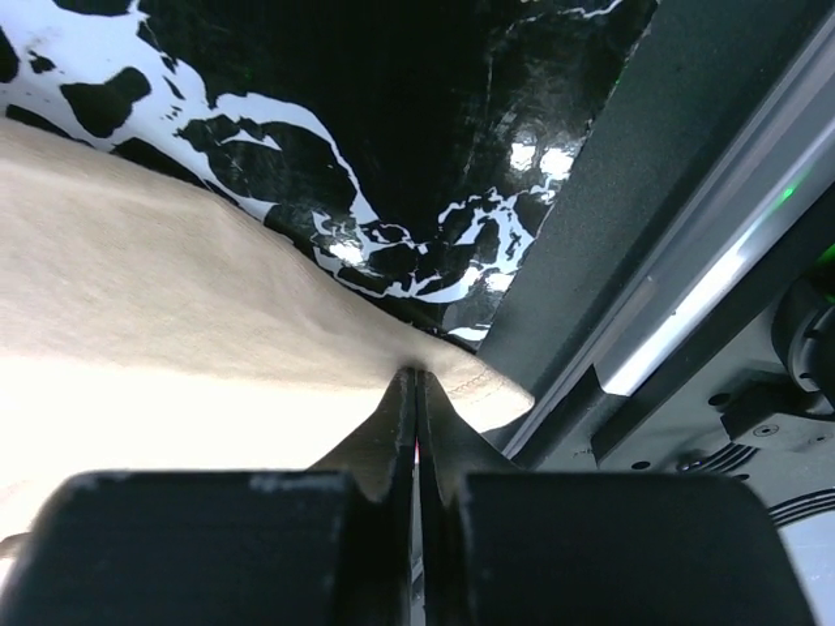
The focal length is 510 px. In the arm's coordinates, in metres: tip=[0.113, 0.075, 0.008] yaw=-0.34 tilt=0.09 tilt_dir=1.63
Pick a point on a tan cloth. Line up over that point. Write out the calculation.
Tan cloth: pixel (172, 338)
Spot straight below the gripper: (417, 375)
Offset right in the picture ≈ -0.067 m
Offset up in the picture ≈ 0.016 m
Picture right, in the arm's axes = (cos(yaw), sin(yaw)) = (cos(-0.34), sin(-0.34)) = (0.943, -0.333)
Picture up, in the arm's axes = (-sin(yaw), cos(yaw)) = (0.333, 0.943)
Move = offset right · picture right + offset up · picture up = -0.067 · (0.943, -0.333) + 0.016 · (0.333, 0.943) = (-0.058, 0.037) m
Goal = tip + move = (0.113, 0.075) + (-0.058, 0.037) = (0.055, 0.112) m
Distance to move = √((-0.058)² + 0.037²) = 0.069 m
Lined up before the move (within 0.02 m)? 0.069 ≥ 0.02, so no
